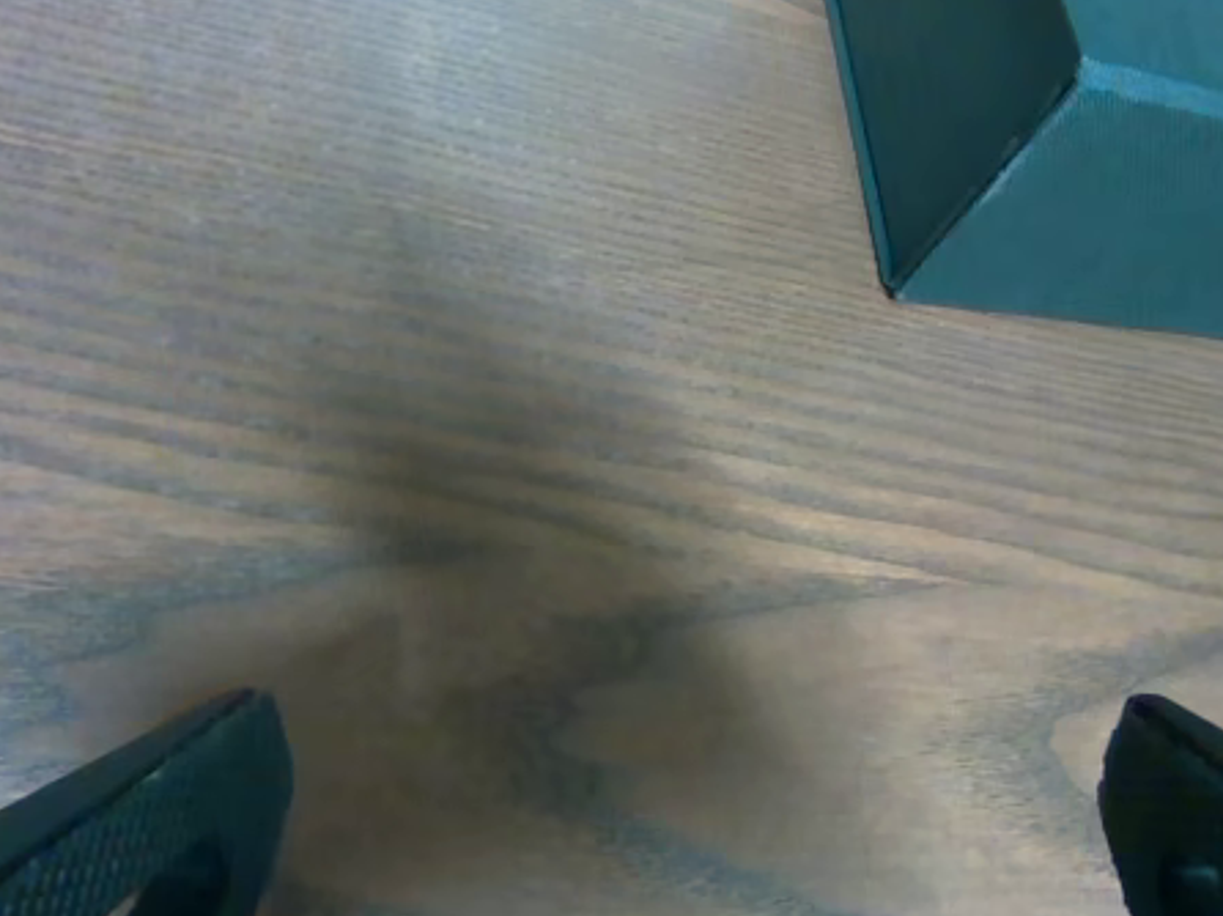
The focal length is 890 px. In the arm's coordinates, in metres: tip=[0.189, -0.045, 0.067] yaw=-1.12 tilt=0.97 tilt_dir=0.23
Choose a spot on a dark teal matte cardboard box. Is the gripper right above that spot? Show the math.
Dark teal matte cardboard box: pixel (1210, 127)
Where the gripper would land: (544, 802)
Offset right in the image ~ 0.120 m
Offset up in the image ~ 0.132 m
Image right, in the arm's axes = (cos(yaw), sin(yaw)) = (cos(-1.12), sin(-1.12)) = (0.436, -0.900)
Image up, in the arm's axes = (-sin(yaw), cos(yaw)) = (0.900, 0.436)
Move = offset right * image right + offset up * image up = 0.120 * (0.436, -0.900) + 0.132 * (0.900, 0.436) = (0.171, -0.050) m
New position = tip + move = (0.189, -0.045) + (0.171, -0.050) = (0.360, -0.095) m
Length of the move = sqrt(0.171**2 + (-0.050)**2) = 0.178 m
Lined up (within 0.02 m)? 0.178 >= 0.02, so no
